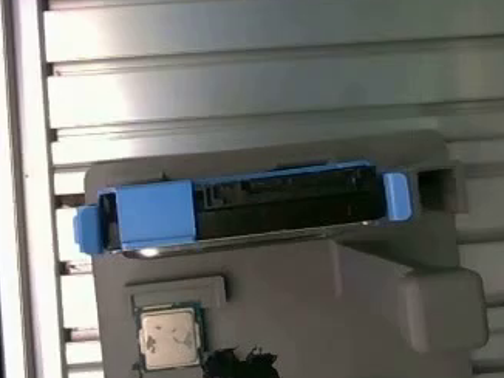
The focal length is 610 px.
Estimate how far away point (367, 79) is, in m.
0.372
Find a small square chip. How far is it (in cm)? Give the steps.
Location: (170, 332)
Edge pixels: (139, 337), (200, 337)
Size in the image = 200 - 139 = 61 px
Real size ≈ 3.4 cm
Distance = focal length * real size / size in the image = 610 * 3.4 / 61 = 34.0 cm
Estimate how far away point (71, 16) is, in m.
0.368
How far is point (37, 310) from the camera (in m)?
0.364
